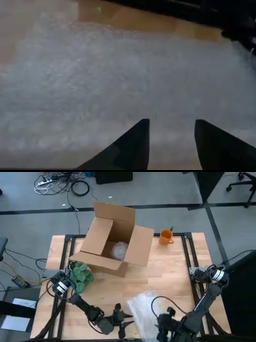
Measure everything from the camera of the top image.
The wrap at 140,73, left of the hand or right of it? Answer: left
How much distance separates the camera from the wrap at 140,73? Answer in cm. Answer: 26.8
